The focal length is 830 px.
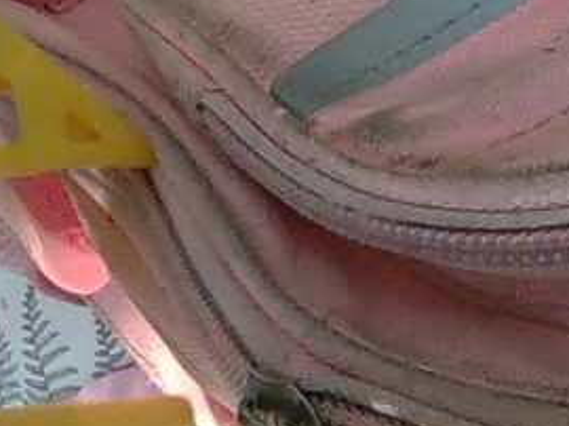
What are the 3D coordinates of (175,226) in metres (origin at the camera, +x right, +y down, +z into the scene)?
(-0.017, 0.002, 0.125)

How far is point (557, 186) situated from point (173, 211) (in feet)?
0.18

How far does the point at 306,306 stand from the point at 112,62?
5.8 centimetres

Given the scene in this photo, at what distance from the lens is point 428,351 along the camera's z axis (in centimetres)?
10.6

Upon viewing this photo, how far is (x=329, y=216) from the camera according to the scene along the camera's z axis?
0.12 meters

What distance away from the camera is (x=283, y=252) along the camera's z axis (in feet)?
0.37

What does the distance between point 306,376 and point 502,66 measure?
52mm

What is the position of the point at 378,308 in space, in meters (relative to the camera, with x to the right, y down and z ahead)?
(0.012, 0.013, 0.110)

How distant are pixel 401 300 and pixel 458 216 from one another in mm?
14

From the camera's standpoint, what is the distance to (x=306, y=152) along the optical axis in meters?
0.12

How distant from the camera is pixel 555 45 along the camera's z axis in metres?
0.12

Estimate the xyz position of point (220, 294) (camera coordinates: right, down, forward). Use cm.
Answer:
(-0.9, 1.2, 11.7)

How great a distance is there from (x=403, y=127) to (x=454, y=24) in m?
0.02

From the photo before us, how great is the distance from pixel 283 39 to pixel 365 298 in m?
0.05

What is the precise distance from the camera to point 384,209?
11.1cm

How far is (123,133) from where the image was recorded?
5.01 inches

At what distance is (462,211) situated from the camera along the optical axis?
0.343ft

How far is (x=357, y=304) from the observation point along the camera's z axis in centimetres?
11.0
